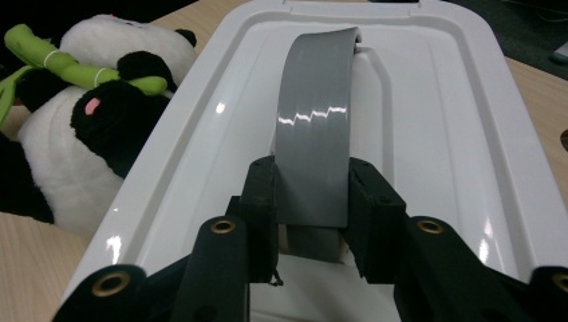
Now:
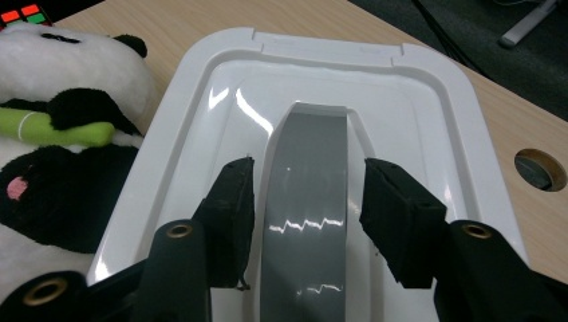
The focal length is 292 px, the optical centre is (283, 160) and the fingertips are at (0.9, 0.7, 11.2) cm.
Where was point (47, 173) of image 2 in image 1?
[114, 94]
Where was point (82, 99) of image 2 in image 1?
[144, 58]
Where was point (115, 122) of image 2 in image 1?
[168, 80]
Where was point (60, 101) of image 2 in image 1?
[127, 58]
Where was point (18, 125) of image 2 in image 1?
[94, 76]
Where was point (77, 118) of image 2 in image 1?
[139, 71]
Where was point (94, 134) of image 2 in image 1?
[151, 84]
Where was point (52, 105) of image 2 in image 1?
[121, 62]
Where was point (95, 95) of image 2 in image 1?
[154, 58]
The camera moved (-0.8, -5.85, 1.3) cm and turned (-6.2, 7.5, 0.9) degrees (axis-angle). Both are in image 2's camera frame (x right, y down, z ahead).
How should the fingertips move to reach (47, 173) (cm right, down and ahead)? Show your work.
In image 1: (114, 94)
Lens distortion: small
With the camera's turn undone = (114, 94) rotated by (6.2, -7.5, -0.9) degrees = (50, 55)
Shift in y = 55 - 173 = -118 px
Pixels from centre = 55 - 160 = -105 px
Depth = (focal length * move down - pixels from centre * move ahead) / shift = (292 * (-5.85) - (-105) * 1.3) / (-118) = (-1708.2 - (-136.5)) / (-118) = -1571.7 / (-118) = 13.3 cm
Right of the camera: about -10.9 cm
Down from the camera: about 0.6 cm
Offset = (right, down, depth) - fingertips = (-10.9, 0.6, 13.3) - (0.9, 0.7, 11.2) = (-11.8, -0.1, 2.1) cm
Between the fingers? no
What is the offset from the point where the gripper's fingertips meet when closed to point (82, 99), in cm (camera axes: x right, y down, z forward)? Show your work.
In image 1: (144, 58)
Lens distortion: small
With the camera's turn undone = (144, 58) rotated by (6.2, -7.5, -0.9) degrees = (83, 14)
Shift in y = 14 - 99 = -85 px
Pixels from centre = 14 - 160 = -146 px
Depth = (focal length * move down - pixels from centre * move ahead) / shift = (292 * (-5.85) - (-146) * 1.3) / (-85) = (-1708.2 - (-189.8)) / (-85) = -1518.4 / (-85) = 17.9 cm
Right of the camera: about -12.5 cm
Down from the camera: about -3.8 cm
Offset = (right, down, depth) - fingertips = (-12.5, -3.8, 17.9) - (0.9, 0.7, 11.2) = (-13.4, -4.5, 6.7) cm
Between the fingers? no
